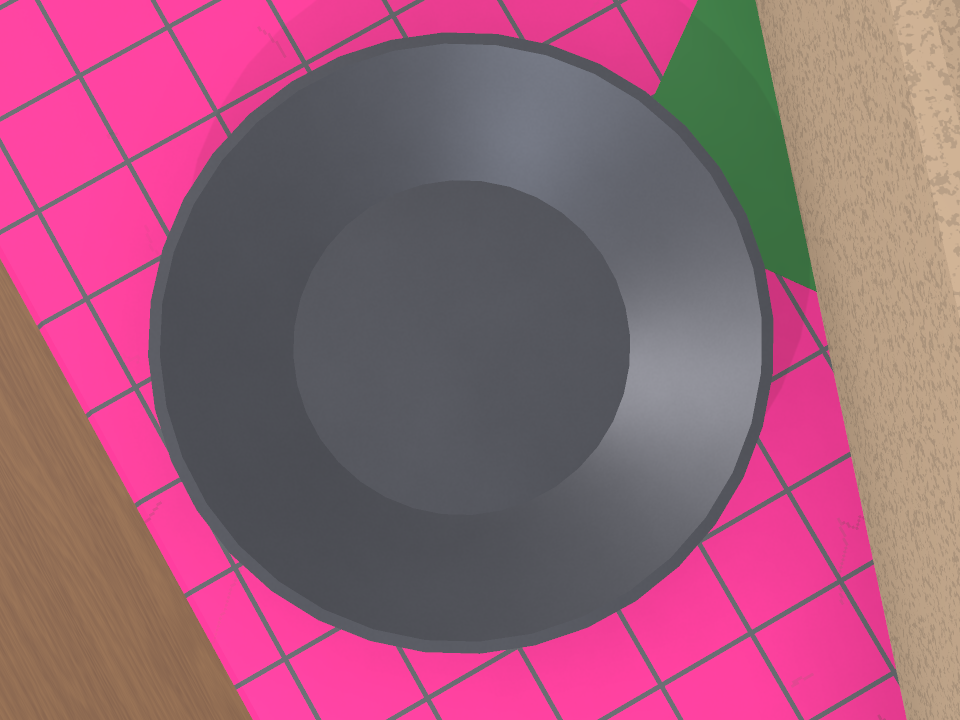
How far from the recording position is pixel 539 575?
0.441m

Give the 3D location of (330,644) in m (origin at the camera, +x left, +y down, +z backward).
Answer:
(0.039, 0.075, -0.454)

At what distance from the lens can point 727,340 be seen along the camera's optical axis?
1.458 feet

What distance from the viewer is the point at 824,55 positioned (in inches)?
16.11

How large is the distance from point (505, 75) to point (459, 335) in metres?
0.069

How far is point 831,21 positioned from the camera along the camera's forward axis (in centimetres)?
39.7

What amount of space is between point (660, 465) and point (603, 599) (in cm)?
3.9

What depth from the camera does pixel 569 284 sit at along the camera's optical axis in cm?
46.0

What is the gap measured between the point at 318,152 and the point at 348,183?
12 mm

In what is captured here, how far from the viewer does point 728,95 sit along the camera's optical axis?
469 mm

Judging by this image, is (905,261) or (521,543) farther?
(521,543)

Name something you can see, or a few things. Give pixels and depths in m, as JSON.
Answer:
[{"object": "plate", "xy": [461, 343], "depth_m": 0.458}]

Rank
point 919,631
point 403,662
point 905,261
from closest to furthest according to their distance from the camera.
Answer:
point 905,261, point 919,631, point 403,662

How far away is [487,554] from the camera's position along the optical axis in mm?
447

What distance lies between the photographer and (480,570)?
1.458 ft

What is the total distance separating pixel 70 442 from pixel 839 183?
2.851 feet

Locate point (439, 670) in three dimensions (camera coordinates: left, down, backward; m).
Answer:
(0.011, 0.081, -0.453)

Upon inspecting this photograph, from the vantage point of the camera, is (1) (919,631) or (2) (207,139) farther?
(2) (207,139)
